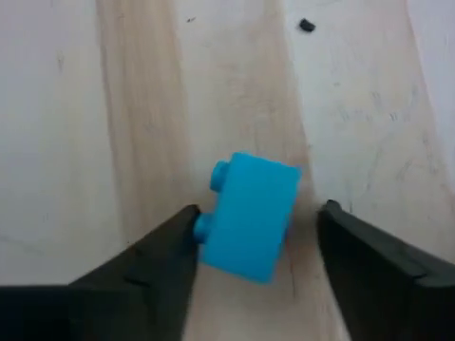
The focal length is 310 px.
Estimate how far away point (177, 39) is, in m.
0.13
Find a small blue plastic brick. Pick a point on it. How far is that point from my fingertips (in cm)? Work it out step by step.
Where the fingertips would meet: pixel (264, 221), depth ≈ 10.9 cm
Small blue plastic brick: pixel (240, 232), depth ≈ 8.2 cm
Forward = object depth − fingertip depth = 8.2 − 10.9 = -2.7 cm
Right of the fingertips ≈ -0.9 cm
Down from the fingertips ≈ -0.2 cm
Total distance = √(forward² + right² + down²) = √((-2.7)² + (-0.9)² + (-0.2)²) = 2.9 cm
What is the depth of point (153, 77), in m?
0.13
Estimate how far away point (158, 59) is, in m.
0.13
